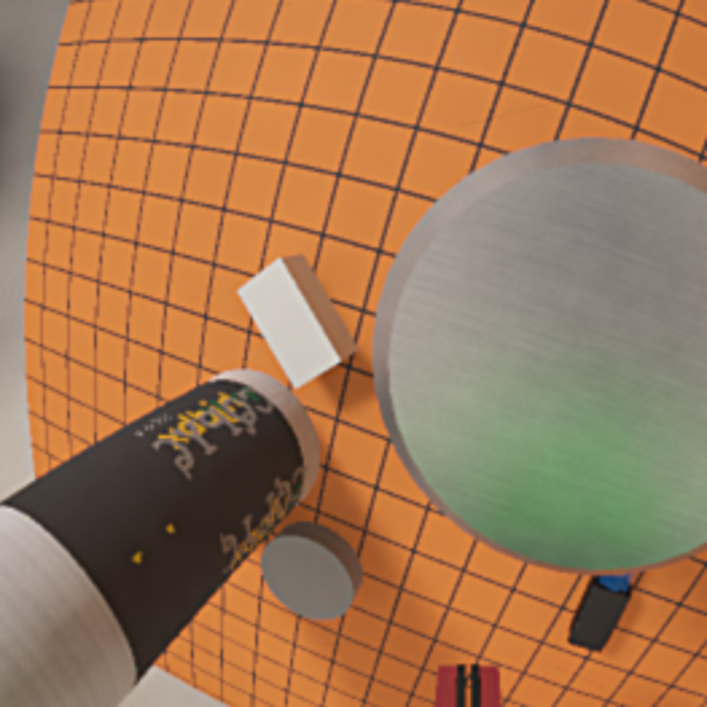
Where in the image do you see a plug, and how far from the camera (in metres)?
[600, 611], 0.186 metres

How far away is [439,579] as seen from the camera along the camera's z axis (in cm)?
22.6

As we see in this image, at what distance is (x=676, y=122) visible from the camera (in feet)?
0.50

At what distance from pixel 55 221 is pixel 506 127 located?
0.23 metres

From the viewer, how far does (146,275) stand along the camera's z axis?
247mm

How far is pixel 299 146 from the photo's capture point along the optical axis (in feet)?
0.67

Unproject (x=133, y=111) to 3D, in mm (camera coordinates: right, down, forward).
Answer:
(-104, -114, 231)

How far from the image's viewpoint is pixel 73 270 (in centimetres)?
26.6

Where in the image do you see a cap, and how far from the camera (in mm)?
(313, 571), 235 mm

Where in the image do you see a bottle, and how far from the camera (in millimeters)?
(71, 595), 114 millimeters

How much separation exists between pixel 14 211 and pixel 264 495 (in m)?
1.57

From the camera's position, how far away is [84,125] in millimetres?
244

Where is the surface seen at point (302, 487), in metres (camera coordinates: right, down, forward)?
(-0.022, 0.054, 0.222)

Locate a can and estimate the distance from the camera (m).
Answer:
(598,356), 0.066 m

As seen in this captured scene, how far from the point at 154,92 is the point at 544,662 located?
317 millimetres

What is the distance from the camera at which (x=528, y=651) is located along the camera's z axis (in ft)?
0.72

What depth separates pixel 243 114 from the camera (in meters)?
0.21

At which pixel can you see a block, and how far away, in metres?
(297, 318), 0.201 metres
